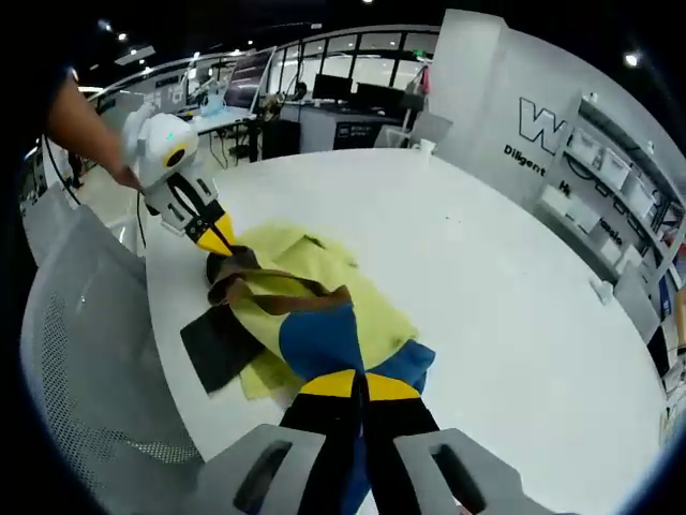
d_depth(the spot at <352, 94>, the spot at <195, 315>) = 2126 millimeters
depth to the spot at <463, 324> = 286 millimeters
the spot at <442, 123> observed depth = 1791 millimeters
